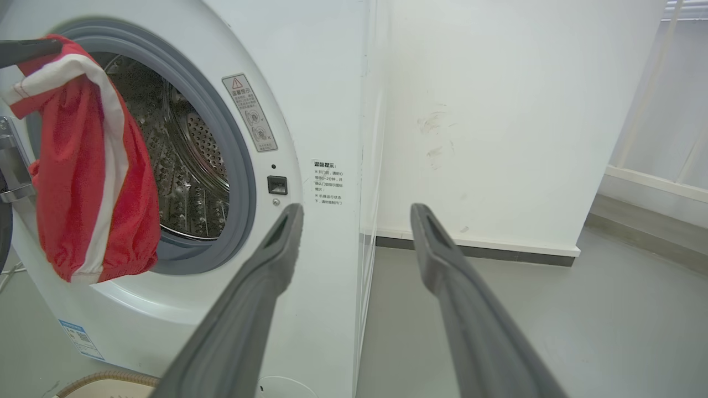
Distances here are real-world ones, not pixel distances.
- Determine the distance from pixel (x=599, y=229) to pixel (x=551, y=94).
- Approximately 77.6 centimetres
- Is pixel (x=599, y=229) or pixel (x=551, y=94) the nearer one?
- Pixel (x=551, y=94)
- Identify the one closer to the camera: pixel (x=85, y=224) or pixel (x=646, y=155).
- Pixel (x=85, y=224)
